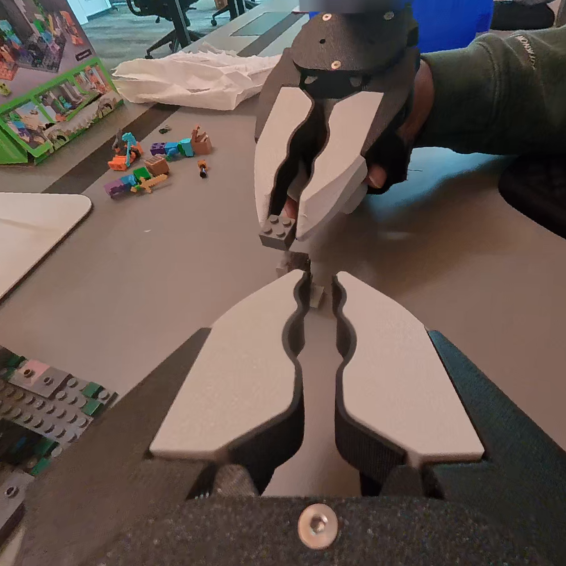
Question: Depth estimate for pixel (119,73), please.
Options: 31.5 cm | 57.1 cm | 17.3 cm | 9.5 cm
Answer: 57.1 cm

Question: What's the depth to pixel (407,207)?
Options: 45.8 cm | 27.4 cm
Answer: 27.4 cm

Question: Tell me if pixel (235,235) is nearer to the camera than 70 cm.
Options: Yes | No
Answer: Yes

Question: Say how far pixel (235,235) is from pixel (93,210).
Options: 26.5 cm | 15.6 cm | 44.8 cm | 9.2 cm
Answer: 15.6 cm

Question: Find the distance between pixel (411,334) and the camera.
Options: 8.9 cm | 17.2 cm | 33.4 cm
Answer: 8.9 cm

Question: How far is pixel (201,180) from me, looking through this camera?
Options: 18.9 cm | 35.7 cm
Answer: 35.7 cm

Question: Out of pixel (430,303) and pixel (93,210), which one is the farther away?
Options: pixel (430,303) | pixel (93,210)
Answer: pixel (93,210)

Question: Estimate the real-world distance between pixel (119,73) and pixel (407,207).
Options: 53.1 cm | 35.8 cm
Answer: 53.1 cm

